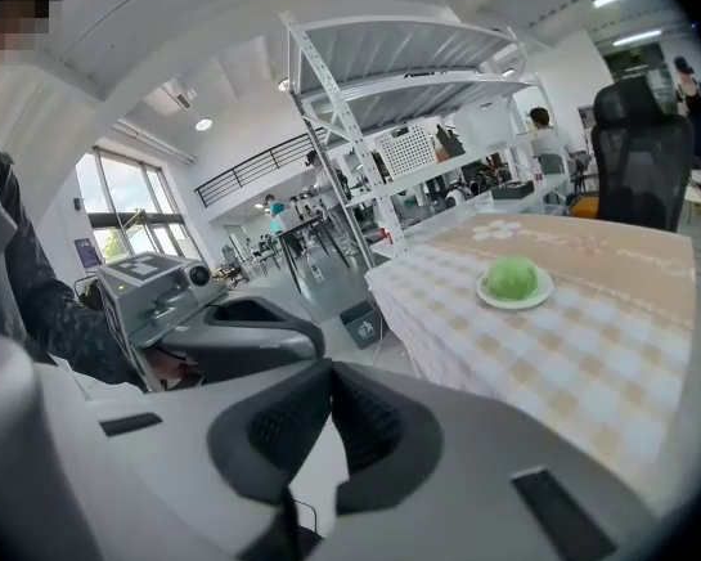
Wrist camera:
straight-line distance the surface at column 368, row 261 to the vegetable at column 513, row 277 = 1.131 m
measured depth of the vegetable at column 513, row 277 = 0.305 m
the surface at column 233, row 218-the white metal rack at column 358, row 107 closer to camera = The white metal rack at column 358, row 107
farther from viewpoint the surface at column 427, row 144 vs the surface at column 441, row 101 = The surface at column 441, row 101
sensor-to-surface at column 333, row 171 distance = 1.167 m
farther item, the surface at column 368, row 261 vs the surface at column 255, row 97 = The surface at column 255, row 97
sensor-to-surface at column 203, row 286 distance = 0.142 m
